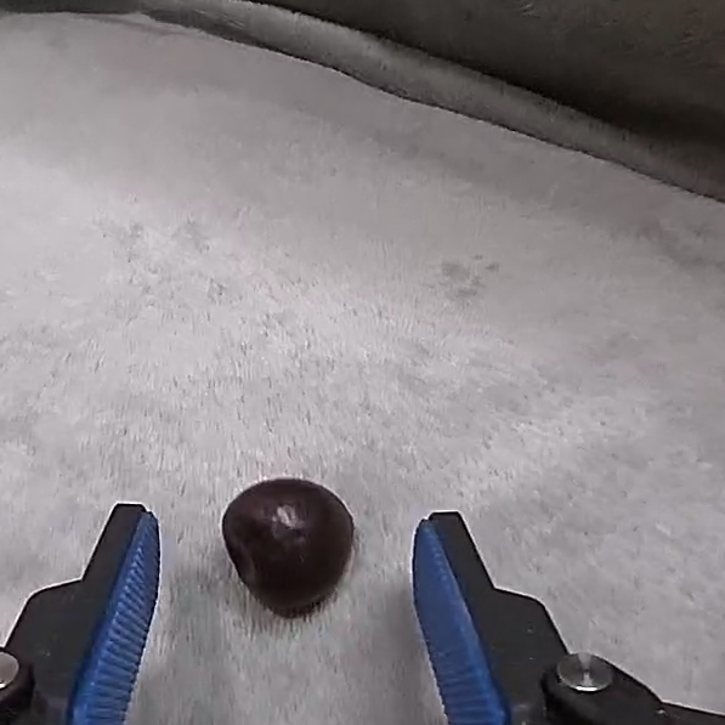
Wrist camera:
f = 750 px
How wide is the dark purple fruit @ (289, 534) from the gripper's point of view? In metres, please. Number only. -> 0.023
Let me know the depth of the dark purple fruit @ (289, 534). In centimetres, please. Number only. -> 12.7
